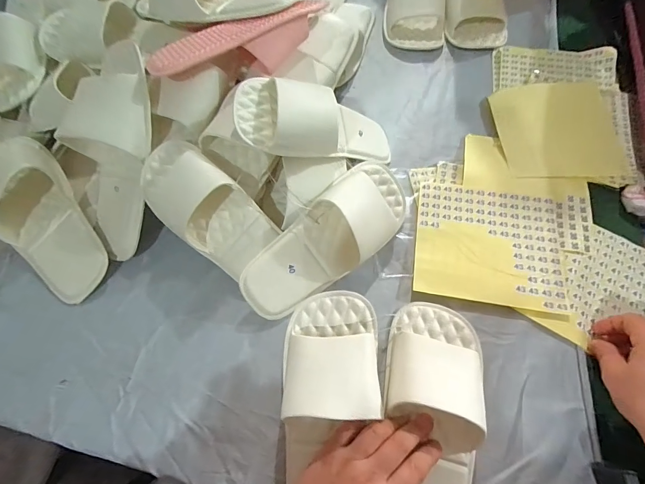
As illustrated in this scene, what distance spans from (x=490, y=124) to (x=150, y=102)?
0.47m

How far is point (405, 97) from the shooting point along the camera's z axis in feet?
1.78

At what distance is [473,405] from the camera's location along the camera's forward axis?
307 mm

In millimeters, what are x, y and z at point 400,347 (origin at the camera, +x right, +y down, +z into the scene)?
(81, 110, 341)

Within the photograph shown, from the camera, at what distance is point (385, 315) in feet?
1.24

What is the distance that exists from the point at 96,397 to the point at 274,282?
0.24 metres

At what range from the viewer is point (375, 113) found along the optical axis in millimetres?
533

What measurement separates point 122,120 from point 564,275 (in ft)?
1.81

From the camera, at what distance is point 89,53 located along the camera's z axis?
52.8 cm

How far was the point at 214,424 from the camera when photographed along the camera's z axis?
34.2 centimetres

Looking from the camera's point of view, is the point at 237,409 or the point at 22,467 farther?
the point at 22,467

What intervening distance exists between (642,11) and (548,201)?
37.0 centimetres

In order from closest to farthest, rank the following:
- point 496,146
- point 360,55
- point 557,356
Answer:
point 557,356 < point 496,146 < point 360,55

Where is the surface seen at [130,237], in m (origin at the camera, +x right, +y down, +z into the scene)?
(-0.245, -0.006, 0.421)

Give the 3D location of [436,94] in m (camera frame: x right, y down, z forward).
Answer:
(0.186, -0.241, 0.539)

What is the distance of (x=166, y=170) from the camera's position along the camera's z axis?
15.20 inches

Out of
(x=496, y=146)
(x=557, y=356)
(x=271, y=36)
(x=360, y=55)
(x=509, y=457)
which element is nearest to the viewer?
(x=509, y=457)

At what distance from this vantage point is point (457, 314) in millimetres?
370

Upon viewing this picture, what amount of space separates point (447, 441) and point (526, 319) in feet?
0.52

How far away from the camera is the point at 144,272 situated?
0.42 metres

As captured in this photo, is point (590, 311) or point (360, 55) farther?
point (360, 55)

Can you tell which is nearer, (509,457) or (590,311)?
(509,457)

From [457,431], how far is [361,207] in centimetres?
24.2
